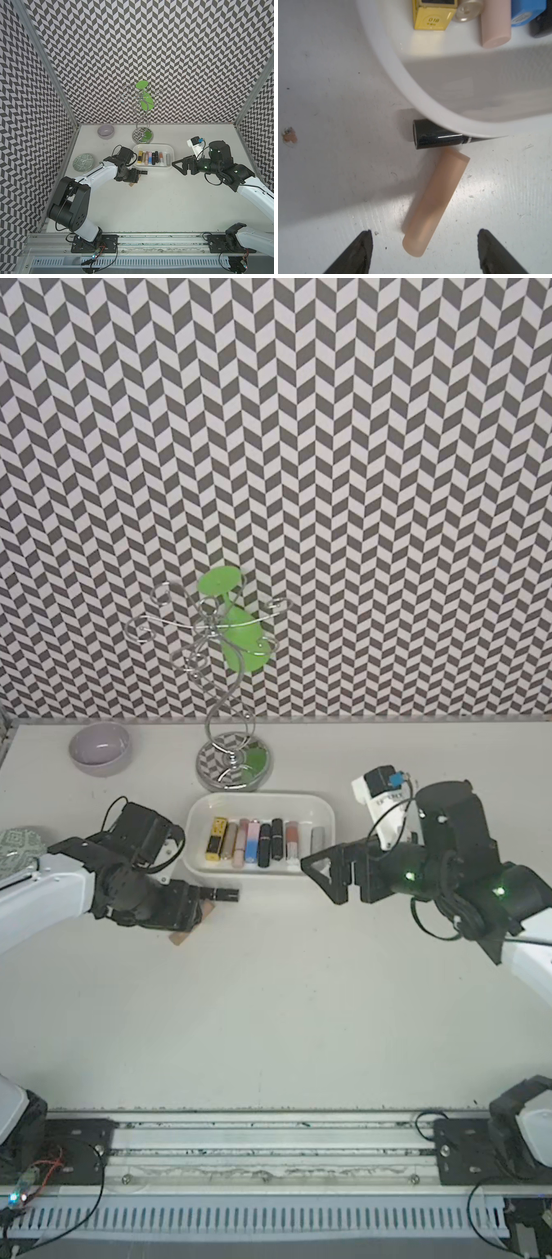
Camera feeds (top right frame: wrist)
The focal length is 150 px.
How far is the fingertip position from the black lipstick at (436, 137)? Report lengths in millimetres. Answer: 59 millimetres
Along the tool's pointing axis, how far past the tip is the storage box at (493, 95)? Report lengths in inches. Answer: 2.9 inches
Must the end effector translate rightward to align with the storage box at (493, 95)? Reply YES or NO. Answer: YES
